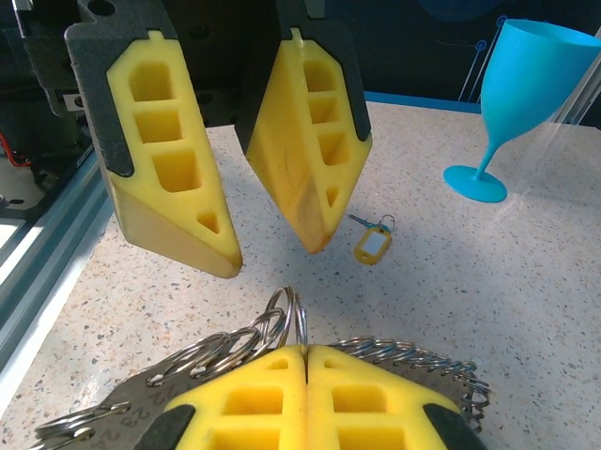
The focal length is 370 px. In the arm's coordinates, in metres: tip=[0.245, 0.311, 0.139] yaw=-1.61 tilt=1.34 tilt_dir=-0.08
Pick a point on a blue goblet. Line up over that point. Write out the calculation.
Blue goblet: at (526, 103)
Where the gripper would land: below the picture
Gap right in the picture ≈ 0.210 m
Gap up in the picture ≈ 0.281 m
Picture right, in the arm's axes = (cos(yaw), sin(yaw)) = (cos(-1.61), sin(-1.61)) = (-0.039, -0.999)
Picture up, in the arm's axes = (-sin(yaw), cos(yaw)) = (0.999, -0.039)
Move = gap right × picture right + gap up × picture up = 0.210 × (-0.039, -0.999) + 0.281 × (0.999, -0.039) = (0.273, -0.221) m
Target = tip + move = (0.245, 0.311) + (0.273, -0.221) = (0.518, 0.090) m
Distance to move = √(0.273² + (-0.221)²) = 0.351 m
Lined up already (within 0.02 m)? 0.351 ≥ 0.02, so no
